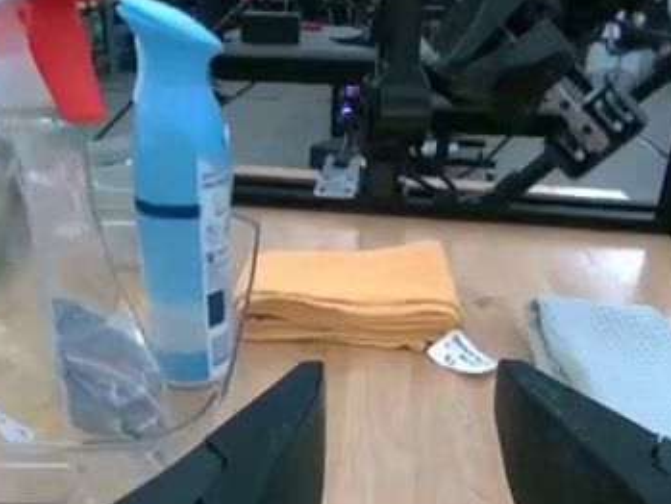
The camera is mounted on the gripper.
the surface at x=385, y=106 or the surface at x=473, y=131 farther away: The surface at x=473, y=131
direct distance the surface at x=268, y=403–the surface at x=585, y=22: 35.5 cm
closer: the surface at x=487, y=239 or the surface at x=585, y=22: The surface at x=585, y=22
